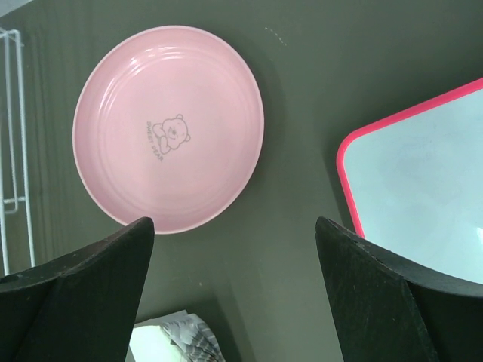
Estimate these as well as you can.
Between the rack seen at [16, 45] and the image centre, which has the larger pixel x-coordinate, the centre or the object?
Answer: The centre.
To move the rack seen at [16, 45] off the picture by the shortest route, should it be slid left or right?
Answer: Left.
